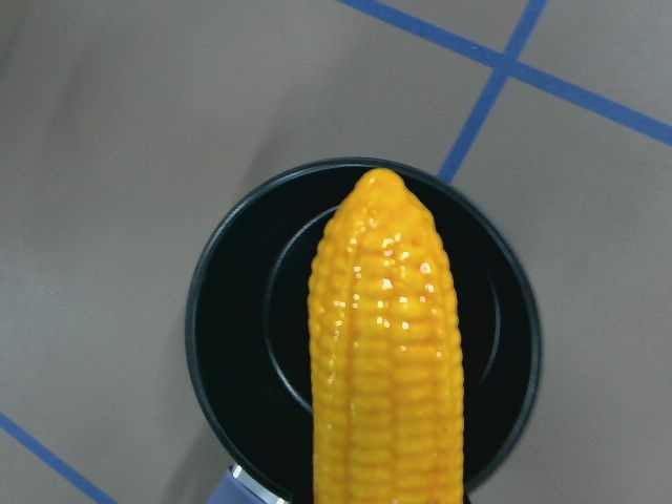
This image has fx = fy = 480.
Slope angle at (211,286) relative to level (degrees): 88°
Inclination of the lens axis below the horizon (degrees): 77°
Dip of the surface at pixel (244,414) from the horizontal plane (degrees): 89°
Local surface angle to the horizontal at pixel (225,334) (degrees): 89°
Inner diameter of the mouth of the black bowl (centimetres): 16.1 cm
